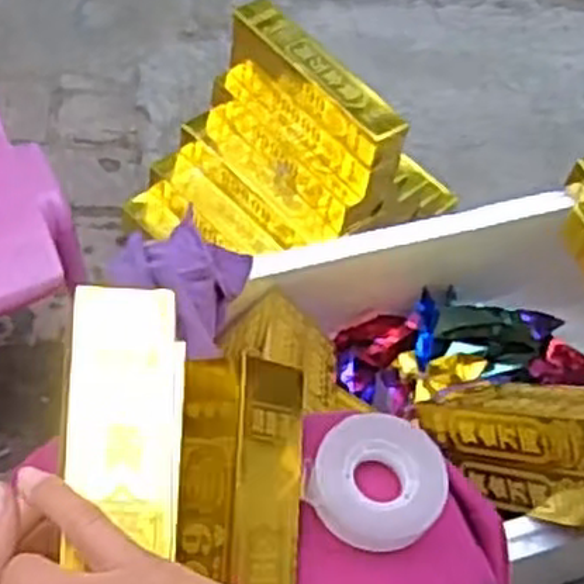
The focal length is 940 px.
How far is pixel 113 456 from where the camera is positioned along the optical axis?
362 millimetres

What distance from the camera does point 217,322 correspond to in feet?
2.69

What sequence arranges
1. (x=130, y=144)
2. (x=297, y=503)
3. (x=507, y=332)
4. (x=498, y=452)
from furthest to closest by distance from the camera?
(x=130, y=144) → (x=507, y=332) → (x=498, y=452) → (x=297, y=503)

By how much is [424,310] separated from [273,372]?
0.54 metres

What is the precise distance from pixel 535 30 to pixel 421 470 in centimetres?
109.5

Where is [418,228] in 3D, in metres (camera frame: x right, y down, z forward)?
(0.117, -0.059, 0.896)

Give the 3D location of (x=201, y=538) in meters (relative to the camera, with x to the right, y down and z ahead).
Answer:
(-0.040, 0.110, 0.417)

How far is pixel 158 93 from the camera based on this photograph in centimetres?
122.7

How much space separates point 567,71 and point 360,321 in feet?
1.88

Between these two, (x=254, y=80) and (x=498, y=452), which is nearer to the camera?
(x=498, y=452)

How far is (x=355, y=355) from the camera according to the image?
0.95m

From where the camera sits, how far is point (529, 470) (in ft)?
2.42

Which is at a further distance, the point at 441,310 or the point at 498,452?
the point at 441,310

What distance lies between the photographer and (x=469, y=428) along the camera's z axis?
788mm

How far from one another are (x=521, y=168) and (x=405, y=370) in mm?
384

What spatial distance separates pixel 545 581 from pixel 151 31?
0.86 meters

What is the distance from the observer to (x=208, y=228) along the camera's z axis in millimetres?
1015

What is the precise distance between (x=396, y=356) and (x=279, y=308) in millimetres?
173

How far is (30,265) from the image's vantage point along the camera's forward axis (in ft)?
2.62

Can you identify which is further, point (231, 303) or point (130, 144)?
point (130, 144)

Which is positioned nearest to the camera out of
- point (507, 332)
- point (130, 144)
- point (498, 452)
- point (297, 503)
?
point (297, 503)

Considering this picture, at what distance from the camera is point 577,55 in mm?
1358

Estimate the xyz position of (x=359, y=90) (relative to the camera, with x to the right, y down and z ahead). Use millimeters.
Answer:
(64, -195, 921)
